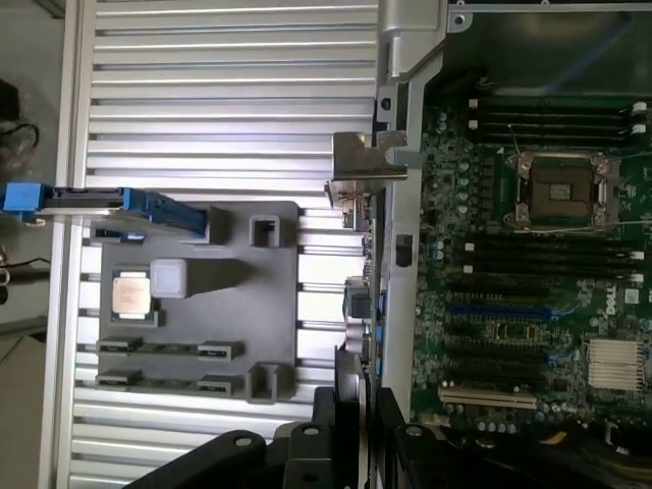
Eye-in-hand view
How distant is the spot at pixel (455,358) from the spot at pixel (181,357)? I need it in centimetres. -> approx 26.4 centimetres
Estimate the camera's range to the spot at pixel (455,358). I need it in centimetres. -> Approximately 37.6 centimetres.
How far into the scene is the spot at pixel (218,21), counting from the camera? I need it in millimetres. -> Roughly 434 millimetres from the viewpoint.
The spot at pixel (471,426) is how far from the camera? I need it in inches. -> It's about 14.6 inches away.
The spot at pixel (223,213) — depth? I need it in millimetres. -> It's roughly 407 millimetres from the lens.
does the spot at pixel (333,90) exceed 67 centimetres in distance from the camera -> no
